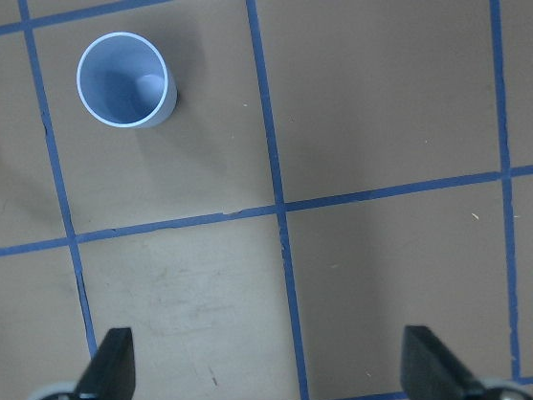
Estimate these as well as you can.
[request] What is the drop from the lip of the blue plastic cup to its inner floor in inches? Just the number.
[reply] 3.9
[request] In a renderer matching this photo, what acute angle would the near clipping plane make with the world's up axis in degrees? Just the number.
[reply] 85
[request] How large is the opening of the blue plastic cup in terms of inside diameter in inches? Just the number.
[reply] 2.9
